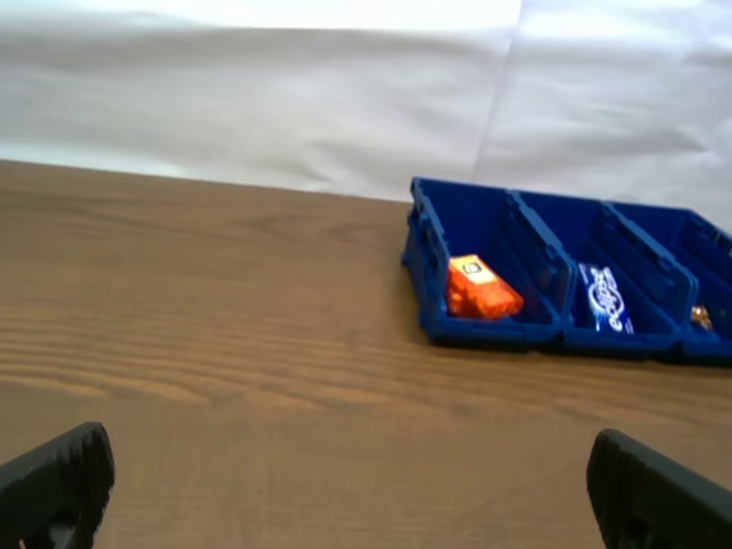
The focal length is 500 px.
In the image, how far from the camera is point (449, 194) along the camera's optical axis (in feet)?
1.583

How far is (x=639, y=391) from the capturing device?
1.286ft

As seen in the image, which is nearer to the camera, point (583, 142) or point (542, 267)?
point (542, 267)

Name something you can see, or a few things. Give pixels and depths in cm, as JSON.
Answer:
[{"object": "tray", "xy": [475, 327], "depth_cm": 37.8}, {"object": "orange candy", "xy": [482, 287], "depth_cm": 39.6}, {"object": "white backdrop", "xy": [319, 92], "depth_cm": 55.0}]

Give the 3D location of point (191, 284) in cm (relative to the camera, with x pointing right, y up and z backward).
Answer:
(-14.9, -0.8, -41.5)

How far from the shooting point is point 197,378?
0.326 meters

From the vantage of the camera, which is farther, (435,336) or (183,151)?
(183,151)

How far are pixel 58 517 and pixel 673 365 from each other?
465 mm

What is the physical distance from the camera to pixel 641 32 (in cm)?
54.8

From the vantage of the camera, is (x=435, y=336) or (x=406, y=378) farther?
(x=435, y=336)

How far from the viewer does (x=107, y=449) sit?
0.098 m

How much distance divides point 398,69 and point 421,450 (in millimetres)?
408

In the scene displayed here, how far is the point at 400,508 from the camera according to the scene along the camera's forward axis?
27.2 centimetres

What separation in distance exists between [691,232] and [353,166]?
36.4 centimetres

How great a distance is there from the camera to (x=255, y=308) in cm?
40.0

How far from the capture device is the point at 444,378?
367mm

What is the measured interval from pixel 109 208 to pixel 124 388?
0.865 feet

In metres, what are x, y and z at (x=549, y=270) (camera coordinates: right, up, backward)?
(0.143, 0.003, -0.394)
